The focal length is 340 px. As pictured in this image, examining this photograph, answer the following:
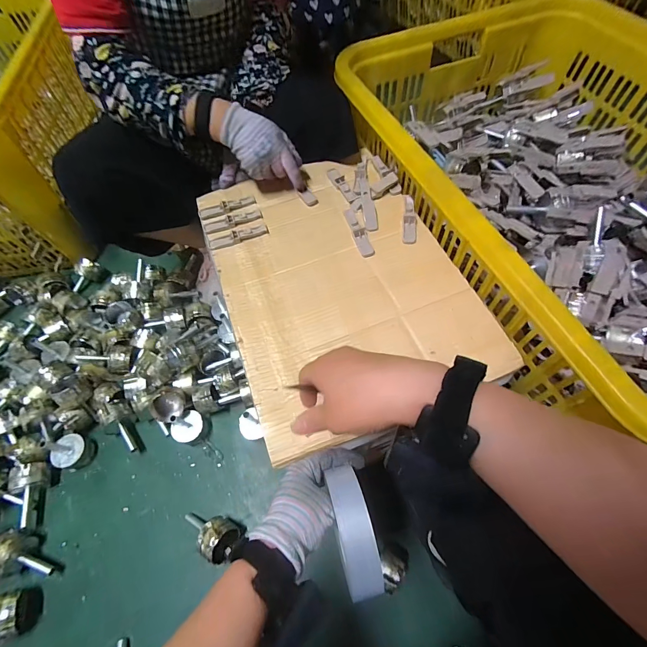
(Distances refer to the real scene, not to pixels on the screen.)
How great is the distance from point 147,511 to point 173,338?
1.145ft

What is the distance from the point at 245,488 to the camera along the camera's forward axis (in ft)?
2.208

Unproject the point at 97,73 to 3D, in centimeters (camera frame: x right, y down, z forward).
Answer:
(-35.1, -38.8, 53.2)

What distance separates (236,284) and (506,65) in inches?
34.21

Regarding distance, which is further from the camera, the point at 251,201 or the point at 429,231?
the point at 251,201

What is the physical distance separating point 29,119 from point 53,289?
15.14 inches

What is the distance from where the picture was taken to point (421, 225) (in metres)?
0.575

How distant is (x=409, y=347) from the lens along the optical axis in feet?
1.547

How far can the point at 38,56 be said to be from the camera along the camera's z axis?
2.666ft

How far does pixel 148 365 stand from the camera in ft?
2.262

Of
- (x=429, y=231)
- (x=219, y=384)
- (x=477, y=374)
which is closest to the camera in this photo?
(x=477, y=374)

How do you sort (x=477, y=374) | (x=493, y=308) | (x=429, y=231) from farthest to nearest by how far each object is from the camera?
(x=429, y=231) > (x=493, y=308) > (x=477, y=374)

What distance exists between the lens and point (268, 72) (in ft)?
2.173

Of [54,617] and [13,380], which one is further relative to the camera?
[13,380]

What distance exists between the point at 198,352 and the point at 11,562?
475 millimetres

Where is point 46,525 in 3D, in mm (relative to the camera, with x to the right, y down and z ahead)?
(-536, 390, 663)

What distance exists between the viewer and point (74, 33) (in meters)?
0.510

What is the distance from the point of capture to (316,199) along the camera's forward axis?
24.40 inches

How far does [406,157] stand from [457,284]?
20.0cm

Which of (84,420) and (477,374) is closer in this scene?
(477,374)

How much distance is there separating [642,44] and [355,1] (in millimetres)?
712

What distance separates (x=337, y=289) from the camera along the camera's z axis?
524 millimetres

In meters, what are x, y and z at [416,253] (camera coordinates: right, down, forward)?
(0.149, -0.112, 0.549)
